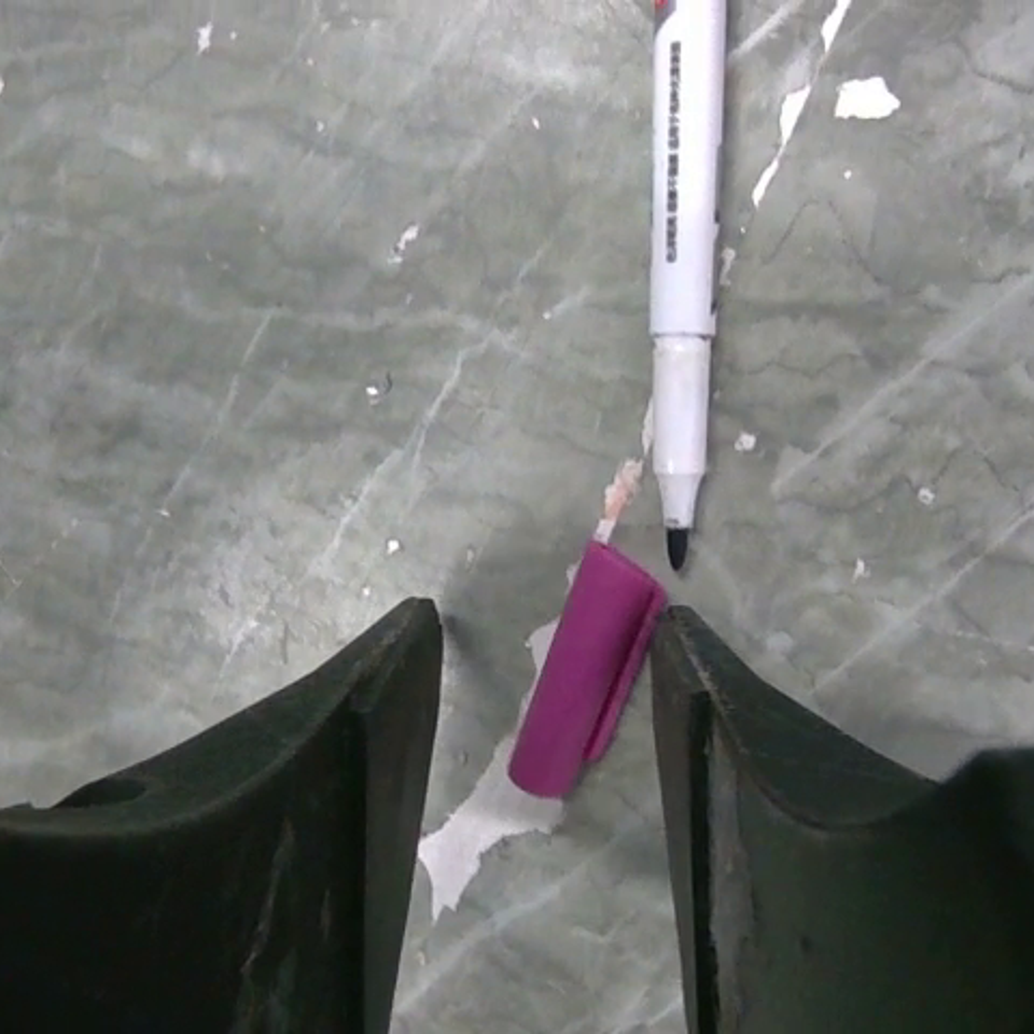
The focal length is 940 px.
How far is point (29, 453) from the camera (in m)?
0.165
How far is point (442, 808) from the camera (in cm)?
16.3
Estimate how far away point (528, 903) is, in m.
0.163
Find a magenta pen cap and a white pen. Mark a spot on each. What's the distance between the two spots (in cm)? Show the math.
Magenta pen cap: at (619, 597), depth ≈ 14.6 cm
White pen: at (688, 350), depth ≈ 13.9 cm
Gap across the image ≈ 3.9 cm
Depth gap = 14.6 - 13.9 = 0.7 cm
Straight-line distance = √(gap across the image² + depth gap²) = √(3.9² + 0.7²) = 4.0 cm
